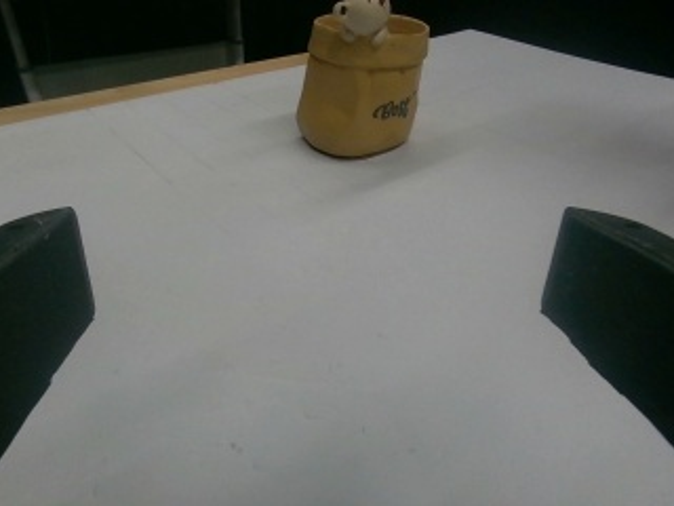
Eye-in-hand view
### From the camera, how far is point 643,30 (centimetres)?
The depth is 90.5cm.

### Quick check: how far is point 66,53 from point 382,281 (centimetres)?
It's about 163.6cm.

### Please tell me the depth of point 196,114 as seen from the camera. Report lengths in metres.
Around 0.360m.

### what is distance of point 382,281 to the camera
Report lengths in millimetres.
The camera is 216mm from point 382,281.

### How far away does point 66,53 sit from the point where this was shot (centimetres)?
140.8cm, roughly.

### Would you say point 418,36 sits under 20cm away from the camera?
no

